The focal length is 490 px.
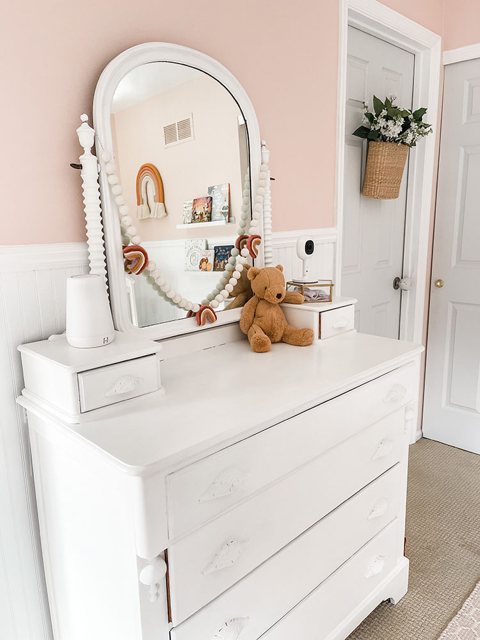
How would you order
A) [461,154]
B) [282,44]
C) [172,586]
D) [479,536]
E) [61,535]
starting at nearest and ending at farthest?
[172,586] → [61,535] → [282,44] → [479,536] → [461,154]

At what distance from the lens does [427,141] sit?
2.58 m

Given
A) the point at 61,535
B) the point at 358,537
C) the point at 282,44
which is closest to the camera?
the point at 61,535

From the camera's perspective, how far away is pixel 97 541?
1.06 meters

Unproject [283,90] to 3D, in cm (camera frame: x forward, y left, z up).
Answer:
(177, -16, 82)

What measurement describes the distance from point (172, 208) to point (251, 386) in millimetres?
567

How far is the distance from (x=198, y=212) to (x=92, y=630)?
1.13 metres

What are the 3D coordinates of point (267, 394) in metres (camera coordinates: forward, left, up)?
(1.18, -0.07, -0.18)

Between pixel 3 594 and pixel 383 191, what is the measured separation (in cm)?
213

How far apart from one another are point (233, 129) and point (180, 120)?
0.70ft

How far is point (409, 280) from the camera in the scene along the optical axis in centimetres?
273

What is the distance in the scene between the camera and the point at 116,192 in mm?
1281

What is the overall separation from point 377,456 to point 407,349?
1.10 ft

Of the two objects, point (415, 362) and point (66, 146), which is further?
point (415, 362)

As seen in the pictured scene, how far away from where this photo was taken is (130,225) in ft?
4.34

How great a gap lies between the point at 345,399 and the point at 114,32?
3.73 ft

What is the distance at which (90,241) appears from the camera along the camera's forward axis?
1.28 metres

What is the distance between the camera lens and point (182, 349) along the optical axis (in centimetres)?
153

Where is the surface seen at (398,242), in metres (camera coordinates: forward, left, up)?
(2.72, -0.87, 0.43)

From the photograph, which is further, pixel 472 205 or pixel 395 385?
pixel 472 205

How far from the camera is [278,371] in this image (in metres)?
1.35

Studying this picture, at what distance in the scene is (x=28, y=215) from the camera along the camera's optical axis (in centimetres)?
120

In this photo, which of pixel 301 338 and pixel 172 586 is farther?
pixel 301 338
